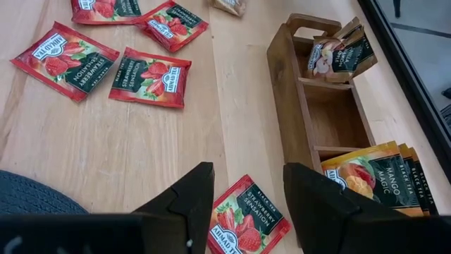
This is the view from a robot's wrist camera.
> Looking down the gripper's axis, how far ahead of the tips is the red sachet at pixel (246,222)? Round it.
about 6 cm
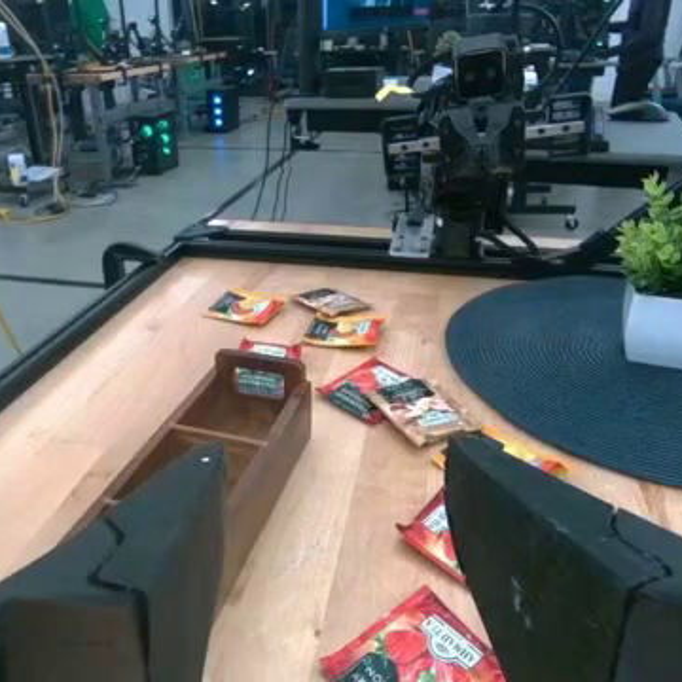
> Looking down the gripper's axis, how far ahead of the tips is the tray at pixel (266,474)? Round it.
about 23 cm
